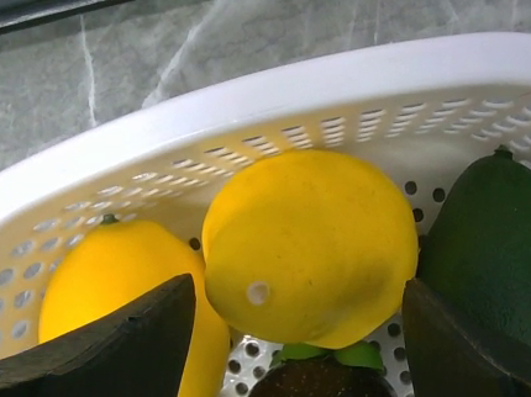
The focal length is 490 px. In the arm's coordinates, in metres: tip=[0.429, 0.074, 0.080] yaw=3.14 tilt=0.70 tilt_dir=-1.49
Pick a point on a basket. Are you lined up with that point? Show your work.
Basket: pixel (427, 102)
Spot straight below the gripper: (294, 289)
Error right in the image ≈ 0.038 m
Error up in the image ≈ 0.055 m
Image right, in the arm's axes = (cos(yaw), sin(yaw)) = (cos(3.14), sin(3.14)) = (-1.000, 0.002)
Image up, in the arm's axes = (-sin(yaw), cos(yaw)) = (-0.002, -1.000)
Move = error right × image right + error up × image up = 0.038 × (-1.000, 0.002) + 0.055 × (-0.002, -1.000) = (-0.038, -0.055) m
Goal = tip + move = (0.429, 0.074) + (-0.038, -0.055) = (0.391, 0.019) m
Length of the move = √((-0.038)² + (-0.055)²) = 0.067 m
Lined up (within 0.02 m)? 0.067 ≥ 0.02, so no
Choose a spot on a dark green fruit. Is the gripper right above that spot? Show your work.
Dark green fruit: pixel (495, 257)
Spot straight below the gripper: (294, 289)
Error right in the image ≈ 0.066 m
Error up in the image ≈ 0.007 m
Image right, in the arm's axes = (cos(yaw), sin(yaw)) = (cos(3.14), sin(3.14)) = (-1.000, 0.002)
Image up, in the arm's axes = (-sin(yaw), cos(yaw)) = (-0.002, -1.000)
Move = error right × image right + error up × image up = 0.066 × (-1.000, 0.002) + 0.007 × (-0.002, -1.000) = (-0.066, -0.007) m
Goal = tip + move = (0.429, 0.074) + (-0.066, -0.007) = (0.363, 0.067) m
Length of the move = √((-0.066)² + (-0.007)²) = 0.066 m
Lined up (within 0.02 m)? 0.066 ≥ 0.02, so no
